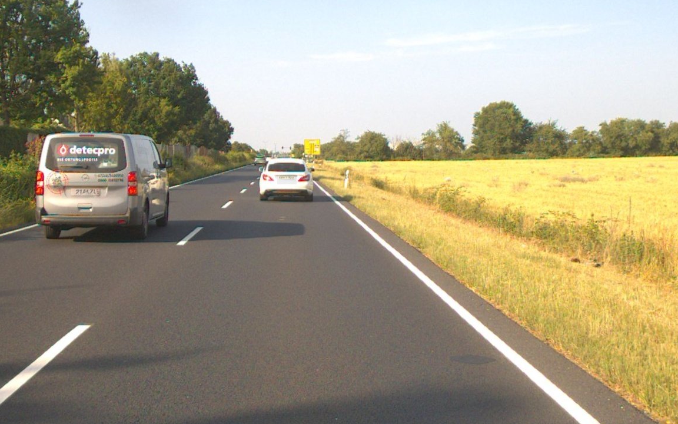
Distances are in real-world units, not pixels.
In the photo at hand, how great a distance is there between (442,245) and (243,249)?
3.30 meters

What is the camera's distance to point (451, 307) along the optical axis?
33.0 feet

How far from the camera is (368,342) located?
26.7 ft

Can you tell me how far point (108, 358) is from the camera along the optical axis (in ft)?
24.1

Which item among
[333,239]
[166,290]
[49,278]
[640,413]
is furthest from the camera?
[333,239]

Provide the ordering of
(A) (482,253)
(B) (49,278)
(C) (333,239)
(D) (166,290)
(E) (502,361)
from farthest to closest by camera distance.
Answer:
(C) (333,239), (A) (482,253), (B) (49,278), (D) (166,290), (E) (502,361)

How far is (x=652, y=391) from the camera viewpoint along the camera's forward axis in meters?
6.27

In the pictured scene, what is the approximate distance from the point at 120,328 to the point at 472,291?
173 inches

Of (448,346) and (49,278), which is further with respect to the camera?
(49,278)

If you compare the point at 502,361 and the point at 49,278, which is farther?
the point at 49,278

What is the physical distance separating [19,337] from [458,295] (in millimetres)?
4956

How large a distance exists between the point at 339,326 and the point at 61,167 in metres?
8.36

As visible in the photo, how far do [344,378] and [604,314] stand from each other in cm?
342

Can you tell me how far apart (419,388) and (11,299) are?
5518 millimetres

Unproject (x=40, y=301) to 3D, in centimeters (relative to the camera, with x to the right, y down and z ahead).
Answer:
(-315, 91, 1001)

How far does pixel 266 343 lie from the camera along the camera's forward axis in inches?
314

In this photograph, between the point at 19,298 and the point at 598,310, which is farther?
the point at 19,298

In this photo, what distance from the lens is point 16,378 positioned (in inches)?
259

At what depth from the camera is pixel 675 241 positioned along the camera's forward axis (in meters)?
17.5

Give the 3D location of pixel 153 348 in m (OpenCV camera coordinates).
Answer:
(-1.50, 1.05, 7.70)

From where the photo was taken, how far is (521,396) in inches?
253

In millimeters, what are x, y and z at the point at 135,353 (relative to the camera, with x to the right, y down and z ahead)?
(-1602, 1052, 7489)

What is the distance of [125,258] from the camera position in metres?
14.5
